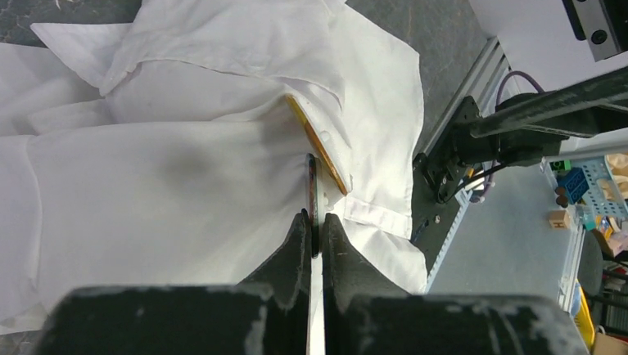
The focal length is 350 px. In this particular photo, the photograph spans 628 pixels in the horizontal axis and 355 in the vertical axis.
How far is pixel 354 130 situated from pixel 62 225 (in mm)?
290

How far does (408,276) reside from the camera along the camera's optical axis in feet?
1.317

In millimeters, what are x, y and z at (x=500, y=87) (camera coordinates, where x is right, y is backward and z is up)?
(356, -660, 171)

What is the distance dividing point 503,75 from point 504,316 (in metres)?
0.791

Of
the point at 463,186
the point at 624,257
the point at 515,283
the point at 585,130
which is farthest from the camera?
the point at 624,257

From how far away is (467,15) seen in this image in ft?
2.047

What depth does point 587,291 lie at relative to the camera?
54.83 inches

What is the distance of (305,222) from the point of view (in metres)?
0.126

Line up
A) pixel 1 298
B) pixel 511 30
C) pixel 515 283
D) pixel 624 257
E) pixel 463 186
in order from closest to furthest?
pixel 1 298
pixel 463 186
pixel 515 283
pixel 511 30
pixel 624 257

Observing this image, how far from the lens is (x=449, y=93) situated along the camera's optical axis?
55.6 cm

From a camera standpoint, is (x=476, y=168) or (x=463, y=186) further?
(x=476, y=168)

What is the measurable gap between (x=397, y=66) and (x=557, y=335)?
1.571 ft

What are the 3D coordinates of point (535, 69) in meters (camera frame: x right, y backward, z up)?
(0.449, -0.696, 0.219)

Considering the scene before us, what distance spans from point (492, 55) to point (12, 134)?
2.401ft

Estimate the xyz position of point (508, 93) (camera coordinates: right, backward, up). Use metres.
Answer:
(0.395, -0.701, 0.170)

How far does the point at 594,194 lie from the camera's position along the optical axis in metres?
0.832

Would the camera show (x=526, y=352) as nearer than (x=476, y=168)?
Yes

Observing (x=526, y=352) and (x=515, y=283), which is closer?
(x=526, y=352)

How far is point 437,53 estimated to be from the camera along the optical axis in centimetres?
54.7

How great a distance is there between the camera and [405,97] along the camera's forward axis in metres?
0.472

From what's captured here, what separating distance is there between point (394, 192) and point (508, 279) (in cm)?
33.2

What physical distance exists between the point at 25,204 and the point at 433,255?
0.433 m

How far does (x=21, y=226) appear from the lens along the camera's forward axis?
8.00 inches
